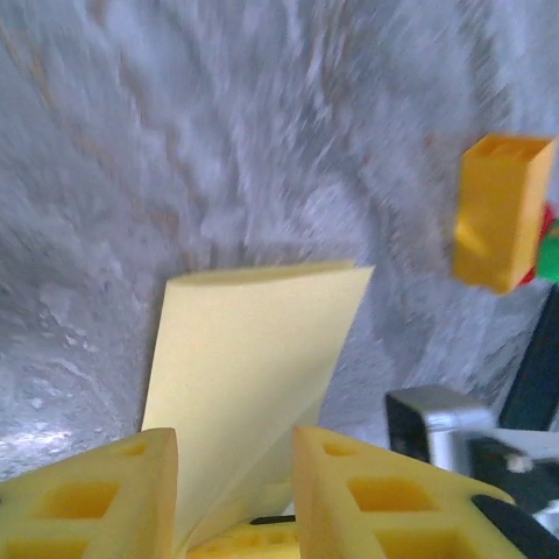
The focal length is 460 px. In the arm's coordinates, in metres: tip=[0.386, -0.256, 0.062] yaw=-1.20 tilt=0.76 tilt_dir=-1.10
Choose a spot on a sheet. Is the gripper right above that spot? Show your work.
Sheet: at (249, 349)
Where the gripper would land: (118, 365)
Error right in the picture ≈ 0.049 m
Error up in the picture ≈ -0.014 m, ignoring height (the point only appears above the landing spot because of the viewpoint)
Picture right, in the arm's axes = (cos(yaw), sin(yaw)) = (cos(-1.20), sin(-1.20)) = (0.362, -0.932)
Picture up, in the arm's axes = (-sin(yaw), cos(yaw)) = (0.932, 0.362)
Move = error right · picture right + error up · picture up = 0.049 · (0.362, -0.932) + (-0.014) · (0.932, 0.362) = (0.005, -0.051) m
Target = tip + move = (0.386, -0.256) + (0.005, -0.051) = (0.391, -0.307) m
Length of the move = √(0.005² + (-0.051)²) = 0.051 m
Lined up (within 0.02 m)? 0.051 ≥ 0.02, so no
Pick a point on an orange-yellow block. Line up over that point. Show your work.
Orange-yellow block: at (501, 210)
Where the gripper would land: (118, 365)
Error right in the picture ≈ 0.203 m
Error up in the picture ≈ 0.015 m
Picture right, in the arm's axes = (cos(yaw), sin(yaw)) = (cos(-1.20), sin(-1.20)) = (0.362, -0.932)
Picture up, in the arm's axes = (-sin(yaw), cos(yaw)) = (0.932, 0.362)
Move = error right · picture right + error up · picture up = 0.203 · (0.362, -0.932) + 0.015 · (0.932, 0.362) = (0.087, -0.184) m
Target = tip + move = (0.386, -0.256) + (0.087, -0.184) = (0.473, -0.440) m
Length of the move = √(0.087² + (-0.184)²) = 0.204 m
Already lined up (within 0.02 m)? 0.204 ≥ 0.02, so no
